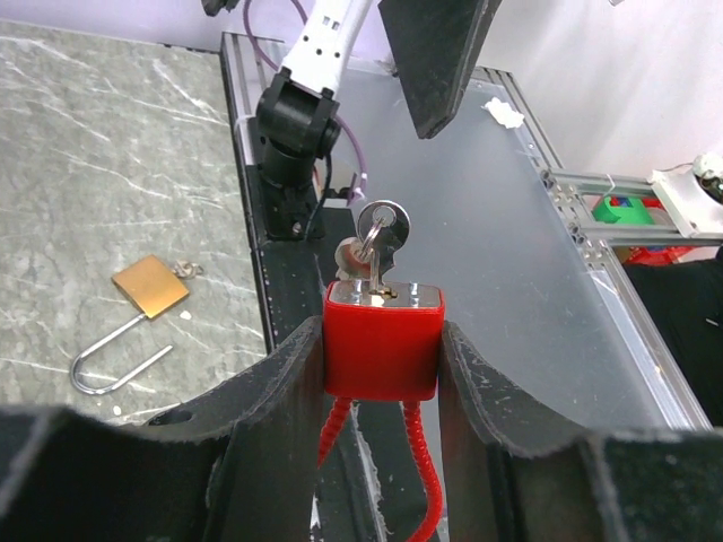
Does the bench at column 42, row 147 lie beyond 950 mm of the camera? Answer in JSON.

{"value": false}

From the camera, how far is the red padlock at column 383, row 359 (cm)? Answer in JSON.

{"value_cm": 13.3}

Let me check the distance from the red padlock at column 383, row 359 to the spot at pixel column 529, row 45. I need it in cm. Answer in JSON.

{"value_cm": 125.9}

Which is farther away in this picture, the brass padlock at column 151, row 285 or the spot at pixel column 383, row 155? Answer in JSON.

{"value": "spot at pixel column 383, row 155"}

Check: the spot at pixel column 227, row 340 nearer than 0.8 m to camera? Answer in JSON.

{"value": true}

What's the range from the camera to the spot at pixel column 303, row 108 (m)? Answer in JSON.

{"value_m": 0.513}

